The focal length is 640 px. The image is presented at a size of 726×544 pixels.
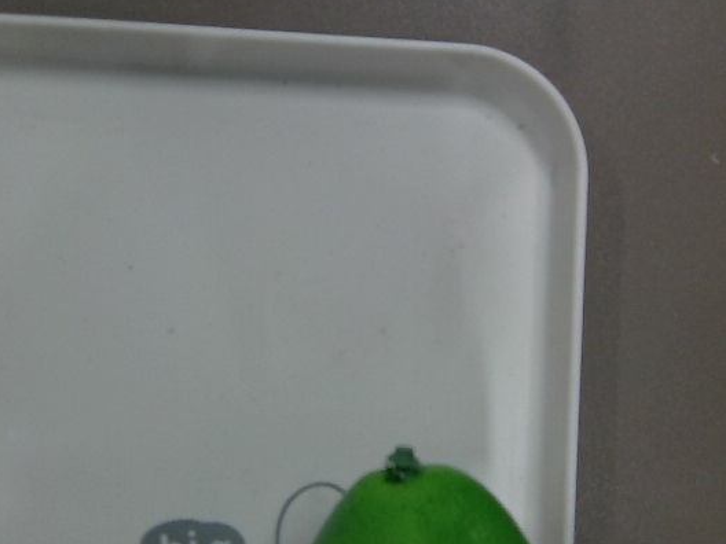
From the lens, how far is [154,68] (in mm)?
177

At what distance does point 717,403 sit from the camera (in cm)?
19.0

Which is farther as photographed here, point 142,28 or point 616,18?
point 616,18

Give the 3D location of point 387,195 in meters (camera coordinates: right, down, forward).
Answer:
(0.007, -0.022, 0.183)

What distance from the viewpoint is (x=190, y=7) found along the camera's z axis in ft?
0.594

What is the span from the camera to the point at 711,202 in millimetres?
190

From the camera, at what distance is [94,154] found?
0.584ft

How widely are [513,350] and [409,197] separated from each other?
0.054m

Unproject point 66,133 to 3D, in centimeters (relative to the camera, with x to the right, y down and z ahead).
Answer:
(-8.3, -3.9, 17.8)

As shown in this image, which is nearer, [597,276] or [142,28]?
[142,28]

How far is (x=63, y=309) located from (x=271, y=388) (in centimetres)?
6.2

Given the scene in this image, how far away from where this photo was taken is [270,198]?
0.181 m

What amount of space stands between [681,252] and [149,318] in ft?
0.514

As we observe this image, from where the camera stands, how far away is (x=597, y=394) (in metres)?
0.188

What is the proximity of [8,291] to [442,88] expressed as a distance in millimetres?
134

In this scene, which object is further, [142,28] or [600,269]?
[600,269]

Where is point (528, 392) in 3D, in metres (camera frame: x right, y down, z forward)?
(0.048, 0.035, 0.185)

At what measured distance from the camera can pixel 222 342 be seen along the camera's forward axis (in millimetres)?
180

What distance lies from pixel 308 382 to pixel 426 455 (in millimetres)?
40

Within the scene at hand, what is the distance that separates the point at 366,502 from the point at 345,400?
36 millimetres

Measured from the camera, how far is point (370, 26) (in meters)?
0.184
